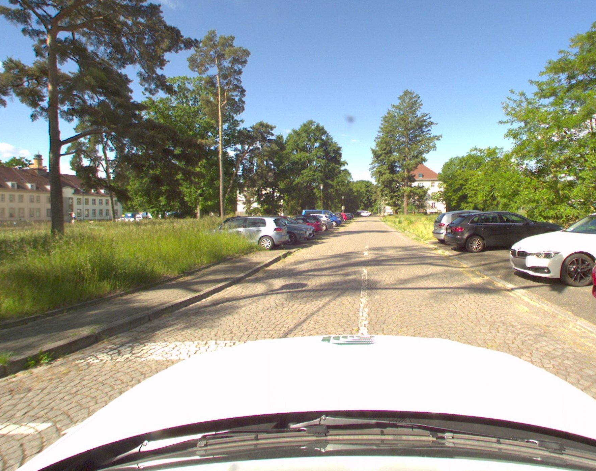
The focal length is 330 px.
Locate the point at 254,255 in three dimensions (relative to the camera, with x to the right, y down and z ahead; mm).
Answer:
(-1474, 692, 12402)

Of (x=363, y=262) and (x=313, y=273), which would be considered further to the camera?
(x=363, y=262)

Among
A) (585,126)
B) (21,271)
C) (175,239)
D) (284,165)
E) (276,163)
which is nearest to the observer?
(21,271)

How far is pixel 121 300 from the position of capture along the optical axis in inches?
263

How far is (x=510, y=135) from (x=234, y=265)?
1482 cm

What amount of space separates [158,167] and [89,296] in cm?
1204

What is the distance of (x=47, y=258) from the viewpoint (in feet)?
23.6

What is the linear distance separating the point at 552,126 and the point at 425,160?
59859 mm

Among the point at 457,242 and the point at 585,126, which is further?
the point at 585,126

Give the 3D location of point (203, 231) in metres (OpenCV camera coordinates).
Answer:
(-2.95, -0.17, 11.08)

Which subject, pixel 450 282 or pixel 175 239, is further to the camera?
pixel 175 239

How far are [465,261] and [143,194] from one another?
280 feet

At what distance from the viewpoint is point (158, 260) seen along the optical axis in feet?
28.3

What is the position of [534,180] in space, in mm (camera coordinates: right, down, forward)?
(13052, -2971, 16244)

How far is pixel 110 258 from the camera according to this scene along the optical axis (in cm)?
730

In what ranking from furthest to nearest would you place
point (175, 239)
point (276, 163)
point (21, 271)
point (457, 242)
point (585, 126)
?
point (276, 163), point (585, 126), point (457, 242), point (175, 239), point (21, 271)

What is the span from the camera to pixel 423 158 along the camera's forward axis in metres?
68.0

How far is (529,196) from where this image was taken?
13.6 m

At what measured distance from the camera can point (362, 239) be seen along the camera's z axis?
712 inches

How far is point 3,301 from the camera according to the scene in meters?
5.85

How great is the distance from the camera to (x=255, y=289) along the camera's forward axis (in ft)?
24.4

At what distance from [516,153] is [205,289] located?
15.5 m

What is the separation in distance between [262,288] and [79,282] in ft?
10.9
